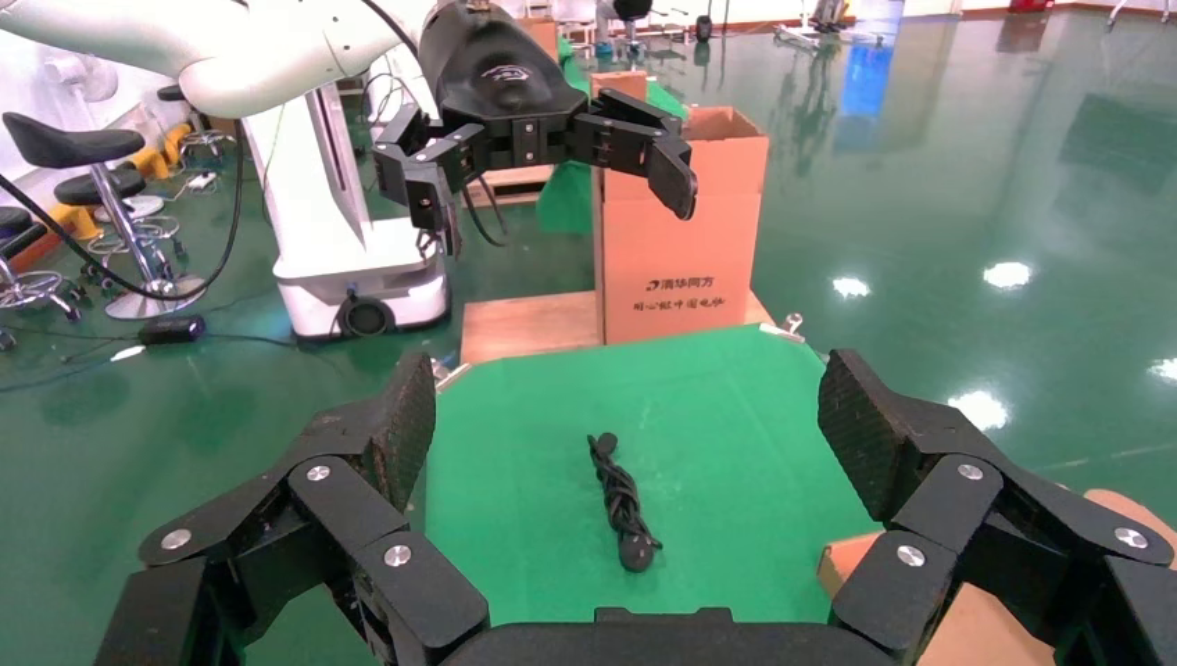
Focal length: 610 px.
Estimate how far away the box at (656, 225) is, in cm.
155.5
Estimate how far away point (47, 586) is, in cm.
142.0
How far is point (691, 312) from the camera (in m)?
1.699
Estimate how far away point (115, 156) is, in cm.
227.2
